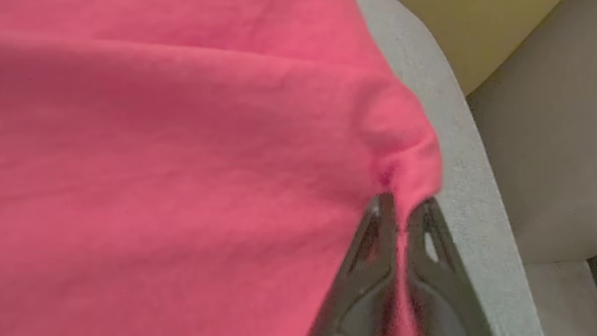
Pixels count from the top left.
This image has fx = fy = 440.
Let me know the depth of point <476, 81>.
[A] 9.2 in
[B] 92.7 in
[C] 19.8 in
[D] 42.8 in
[C]
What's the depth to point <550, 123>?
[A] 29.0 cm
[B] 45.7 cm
[B]
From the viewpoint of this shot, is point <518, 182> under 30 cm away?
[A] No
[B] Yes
[A]
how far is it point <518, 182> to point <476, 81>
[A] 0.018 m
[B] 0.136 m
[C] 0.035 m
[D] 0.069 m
[B]
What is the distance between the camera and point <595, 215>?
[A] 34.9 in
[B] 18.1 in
[B]
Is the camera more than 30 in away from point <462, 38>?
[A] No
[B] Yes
[A]
